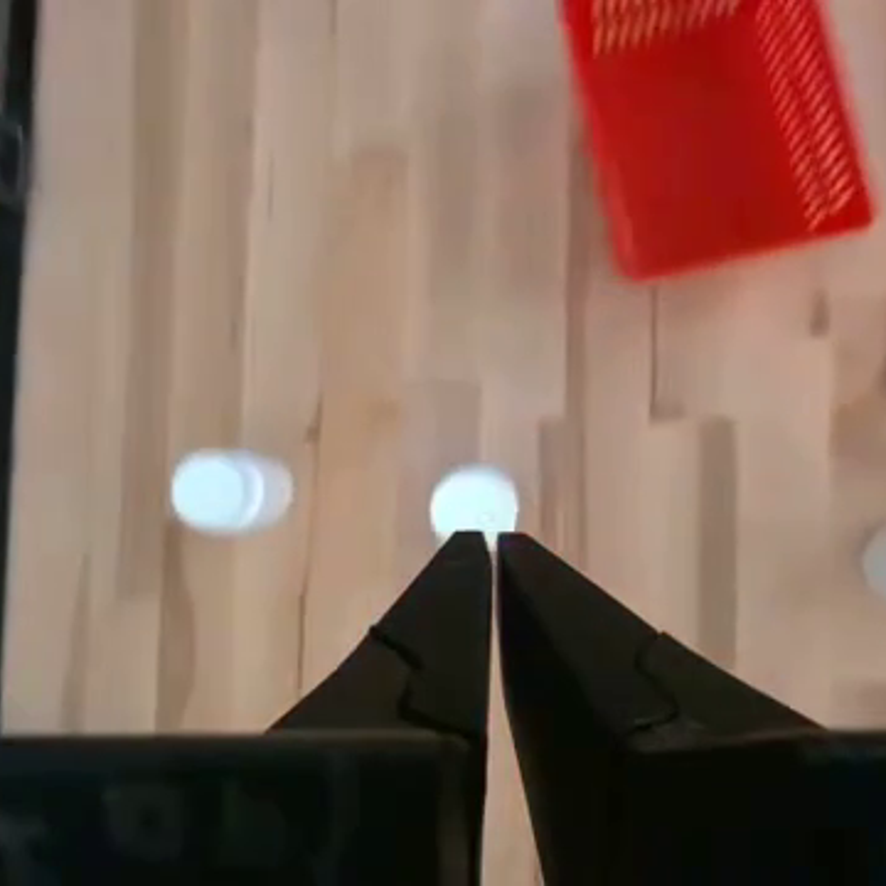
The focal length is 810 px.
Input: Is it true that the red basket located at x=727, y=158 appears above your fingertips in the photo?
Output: yes
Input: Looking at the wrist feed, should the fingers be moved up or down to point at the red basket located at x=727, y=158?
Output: up
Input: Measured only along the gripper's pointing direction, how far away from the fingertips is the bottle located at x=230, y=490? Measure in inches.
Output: 9.6
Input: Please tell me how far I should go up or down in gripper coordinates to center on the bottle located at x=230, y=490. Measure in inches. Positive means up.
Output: -3.8
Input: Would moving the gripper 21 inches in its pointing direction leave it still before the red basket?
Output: no
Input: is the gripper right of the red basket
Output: no
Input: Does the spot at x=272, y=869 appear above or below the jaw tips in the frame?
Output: below
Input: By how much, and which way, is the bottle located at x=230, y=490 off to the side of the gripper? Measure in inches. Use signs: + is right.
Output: -4.1
